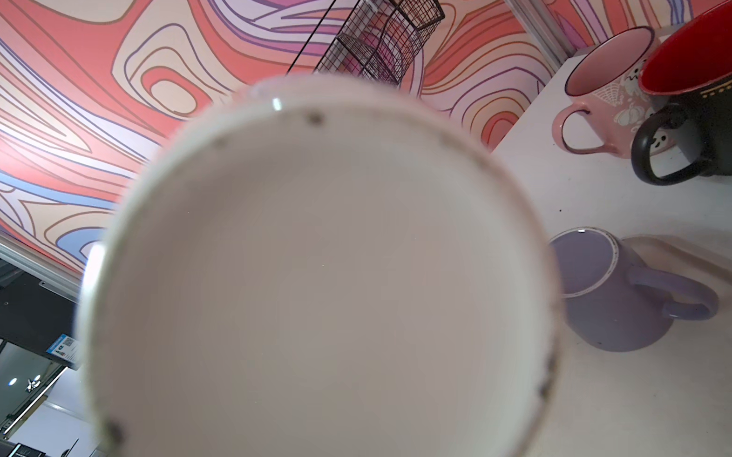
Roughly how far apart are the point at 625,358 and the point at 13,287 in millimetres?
1105

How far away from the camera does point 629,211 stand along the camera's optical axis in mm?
387

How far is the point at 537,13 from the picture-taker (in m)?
0.676

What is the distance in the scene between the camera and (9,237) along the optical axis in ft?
1.974

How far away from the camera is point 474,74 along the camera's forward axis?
709mm

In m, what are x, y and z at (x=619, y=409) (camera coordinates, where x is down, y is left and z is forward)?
(0.150, -0.223, 0.285)

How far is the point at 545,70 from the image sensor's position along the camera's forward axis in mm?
737

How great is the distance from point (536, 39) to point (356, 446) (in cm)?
85.3

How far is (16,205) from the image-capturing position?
1.937ft

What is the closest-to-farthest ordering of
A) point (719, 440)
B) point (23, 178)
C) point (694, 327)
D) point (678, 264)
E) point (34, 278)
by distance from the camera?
point (719, 440) < point (694, 327) < point (678, 264) < point (23, 178) < point (34, 278)

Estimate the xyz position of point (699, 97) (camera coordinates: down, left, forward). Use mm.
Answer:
(-103, -281, 285)

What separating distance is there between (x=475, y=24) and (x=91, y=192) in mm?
863

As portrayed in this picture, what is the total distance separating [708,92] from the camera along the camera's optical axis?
0.915ft

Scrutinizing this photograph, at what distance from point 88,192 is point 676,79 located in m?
0.927

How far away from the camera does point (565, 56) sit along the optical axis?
70.9cm

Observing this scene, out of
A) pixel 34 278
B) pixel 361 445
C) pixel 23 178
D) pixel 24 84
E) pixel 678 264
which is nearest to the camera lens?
pixel 361 445

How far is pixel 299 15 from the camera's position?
23.98 inches

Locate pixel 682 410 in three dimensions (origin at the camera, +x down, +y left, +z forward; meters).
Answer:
(0.134, -0.248, 0.257)

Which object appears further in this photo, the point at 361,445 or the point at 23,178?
the point at 23,178

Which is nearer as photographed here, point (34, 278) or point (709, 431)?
point (709, 431)

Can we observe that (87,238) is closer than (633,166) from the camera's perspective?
No

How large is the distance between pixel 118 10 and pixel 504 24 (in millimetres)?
750

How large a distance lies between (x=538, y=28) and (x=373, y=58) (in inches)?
14.36
